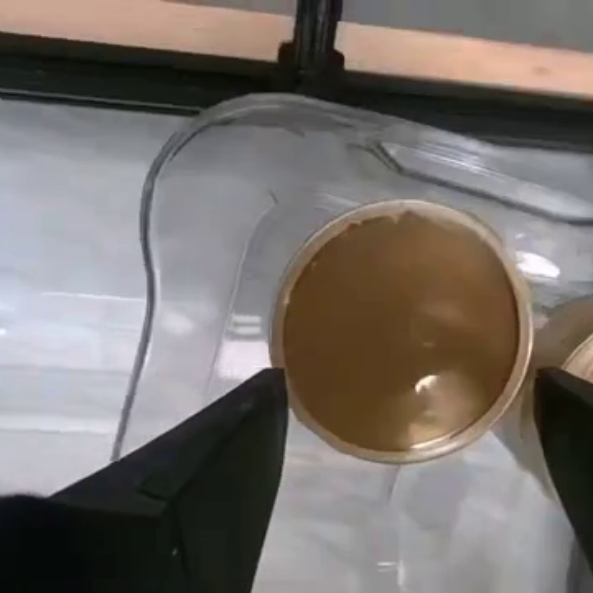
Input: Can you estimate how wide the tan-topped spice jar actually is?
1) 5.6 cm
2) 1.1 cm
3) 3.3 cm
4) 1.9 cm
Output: 1)
